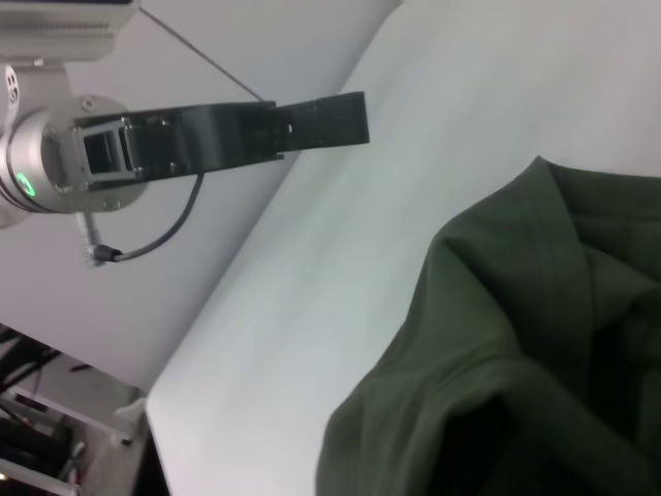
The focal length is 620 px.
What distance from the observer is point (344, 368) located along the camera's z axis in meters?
0.449

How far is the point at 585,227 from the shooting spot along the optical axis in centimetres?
32.1

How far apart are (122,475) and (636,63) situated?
2930mm

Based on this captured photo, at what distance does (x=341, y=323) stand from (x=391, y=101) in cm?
27.5

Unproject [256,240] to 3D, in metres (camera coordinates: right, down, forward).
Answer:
(-0.100, -0.014, 0.780)

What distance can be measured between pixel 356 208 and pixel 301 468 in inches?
9.78

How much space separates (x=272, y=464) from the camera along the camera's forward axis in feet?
1.503

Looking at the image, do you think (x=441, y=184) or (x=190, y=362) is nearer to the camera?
(x=441, y=184)

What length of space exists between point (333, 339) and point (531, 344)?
0.252 meters

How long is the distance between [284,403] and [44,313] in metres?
0.405

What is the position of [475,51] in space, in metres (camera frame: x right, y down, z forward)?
(0.123, -0.177, 0.557)

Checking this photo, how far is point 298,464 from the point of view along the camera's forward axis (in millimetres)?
430

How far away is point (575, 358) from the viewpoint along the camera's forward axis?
0.239m

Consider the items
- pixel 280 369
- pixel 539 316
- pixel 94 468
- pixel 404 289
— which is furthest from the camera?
pixel 94 468

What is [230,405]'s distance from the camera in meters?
0.572

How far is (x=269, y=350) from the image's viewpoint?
570 mm

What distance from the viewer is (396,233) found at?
0.497 metres

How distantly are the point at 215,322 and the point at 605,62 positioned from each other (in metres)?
0.503

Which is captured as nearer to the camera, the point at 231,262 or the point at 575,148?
the point at 575,148

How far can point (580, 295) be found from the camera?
24.9 cm

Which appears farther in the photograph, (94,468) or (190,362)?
(94,468)

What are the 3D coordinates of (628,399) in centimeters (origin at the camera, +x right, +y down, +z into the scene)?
(11.0, 5.6, 23.8)

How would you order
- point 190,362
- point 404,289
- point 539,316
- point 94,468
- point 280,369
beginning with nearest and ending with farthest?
point 539,316, point 404,289, point 280,369, point 190,362, point 94,468
